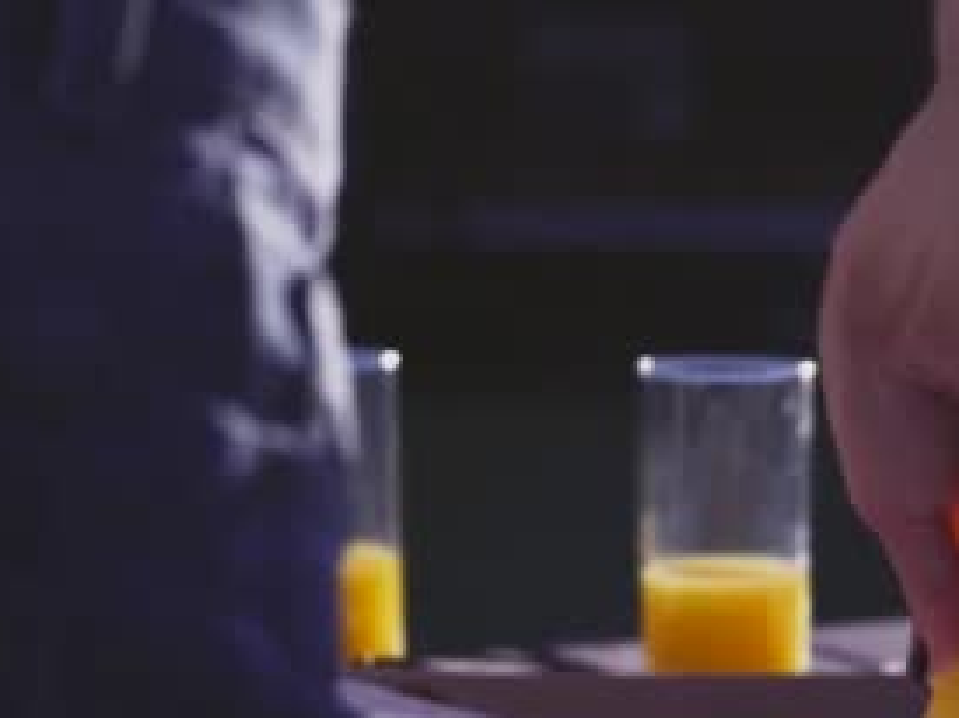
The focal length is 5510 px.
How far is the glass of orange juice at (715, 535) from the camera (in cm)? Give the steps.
Opposite edges: (725, 355), (725, 675)
Real span ≈ 14.5 cm
Span in pixels = 675 - 355 = 320 px
Distance = focal length · real span / span in pixels = 5510 · 14.5 / 320 = 249.7 cm
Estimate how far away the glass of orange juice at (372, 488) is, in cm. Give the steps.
Opposite edges: (374, 348), (372, 665)
Real span ≈ 14.4 cm
Span in pixels = √((374 - 372)² + (665 - 348)²) = 317 px
Distance = focal length · real span / span in pixels = 5510 · 14.4 / 317 = 250.3 cm
